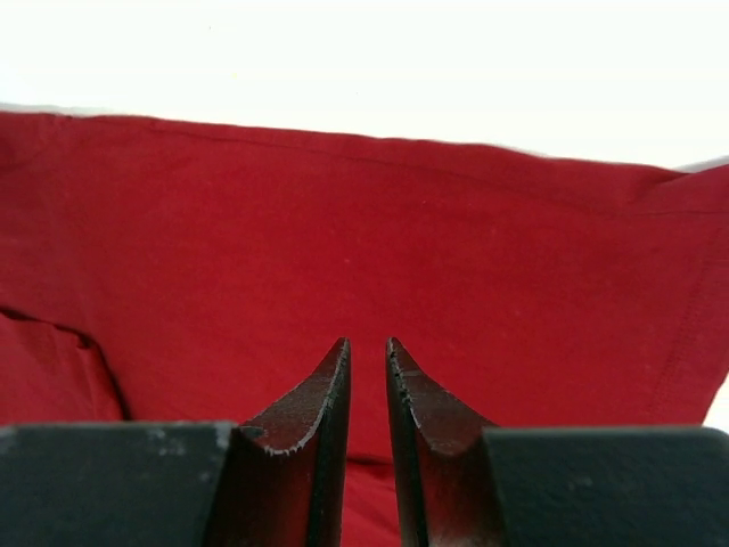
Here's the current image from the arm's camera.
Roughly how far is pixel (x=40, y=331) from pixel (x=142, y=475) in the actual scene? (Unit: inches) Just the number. 16.7
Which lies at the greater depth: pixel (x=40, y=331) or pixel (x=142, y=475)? pixel (x=40, y=331)
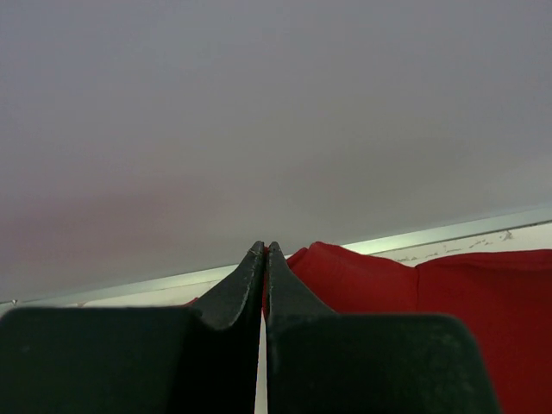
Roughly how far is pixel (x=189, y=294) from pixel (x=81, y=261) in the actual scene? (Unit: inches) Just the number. 4.9
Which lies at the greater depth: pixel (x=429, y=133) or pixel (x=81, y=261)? pixel (x=81, y=261)
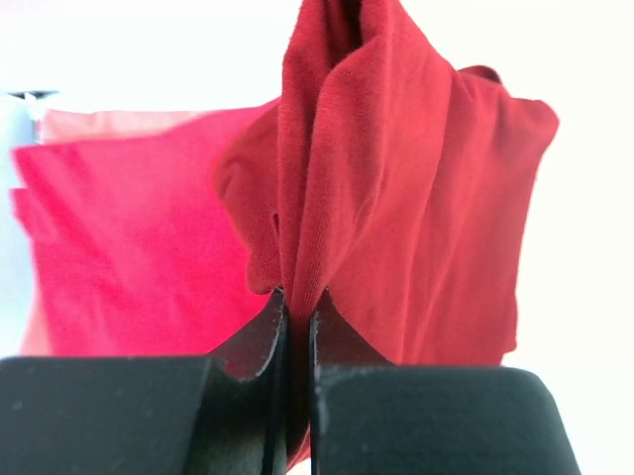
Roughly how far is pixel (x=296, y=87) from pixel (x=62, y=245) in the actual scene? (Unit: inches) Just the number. 9.8
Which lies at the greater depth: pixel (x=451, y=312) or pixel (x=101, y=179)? pixel (x=101, y=179)
